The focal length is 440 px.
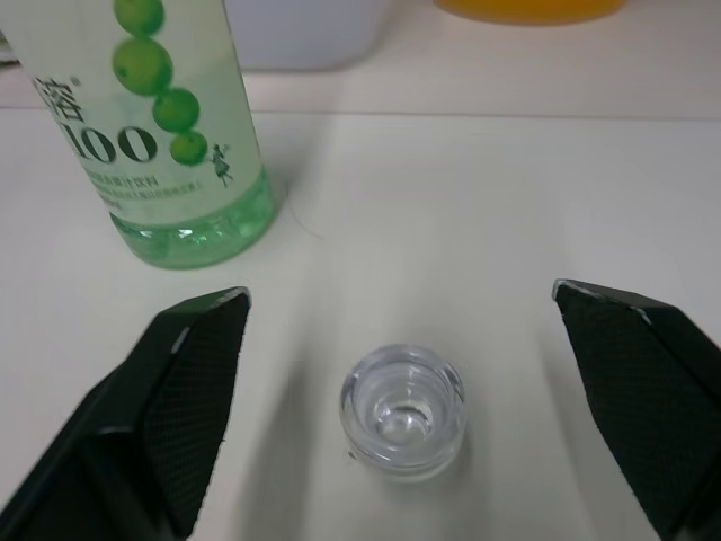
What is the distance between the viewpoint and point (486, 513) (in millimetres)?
105

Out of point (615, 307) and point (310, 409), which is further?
point (310, 409)

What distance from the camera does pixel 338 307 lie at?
0.15 meters

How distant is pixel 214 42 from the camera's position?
13.1 centimetres

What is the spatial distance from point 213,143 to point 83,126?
0.04 meters

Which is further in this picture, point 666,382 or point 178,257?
point 178,257

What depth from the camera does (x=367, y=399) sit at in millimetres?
126

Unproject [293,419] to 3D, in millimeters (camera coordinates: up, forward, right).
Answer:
(-43, 125, -18)

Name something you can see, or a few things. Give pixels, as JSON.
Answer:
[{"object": "round glass stopper", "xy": [402, 409]}]

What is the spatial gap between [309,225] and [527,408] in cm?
11.0

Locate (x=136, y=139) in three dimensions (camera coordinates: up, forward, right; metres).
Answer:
(0.038, 0.131, -0.066)

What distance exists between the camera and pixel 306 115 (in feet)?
0.83

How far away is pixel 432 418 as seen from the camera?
0.12 metres

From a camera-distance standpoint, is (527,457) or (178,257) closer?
(527,457)

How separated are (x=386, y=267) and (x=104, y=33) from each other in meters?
0.11

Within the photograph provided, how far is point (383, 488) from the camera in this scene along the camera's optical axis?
11.1cm

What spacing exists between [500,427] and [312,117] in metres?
0.20

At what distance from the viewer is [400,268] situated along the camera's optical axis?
166 millimetres
